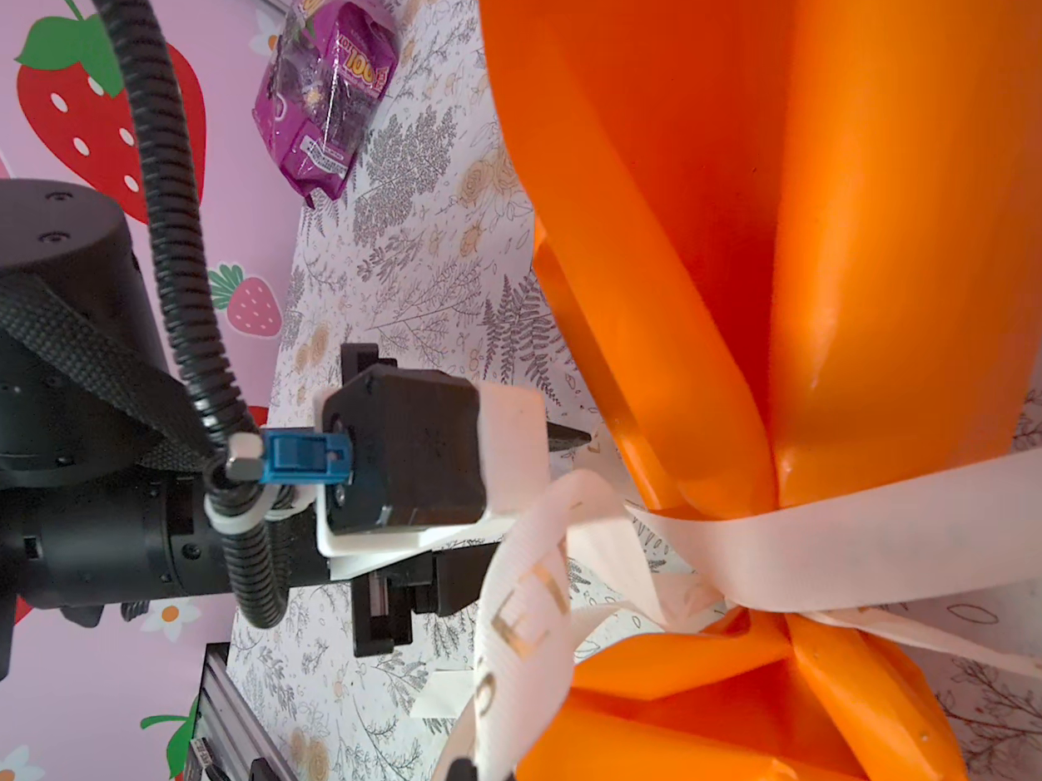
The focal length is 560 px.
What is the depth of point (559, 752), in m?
0.150
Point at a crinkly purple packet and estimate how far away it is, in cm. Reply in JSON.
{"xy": [334, 61], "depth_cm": 47.9}
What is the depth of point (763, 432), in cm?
13.8
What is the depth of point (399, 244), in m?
0.453
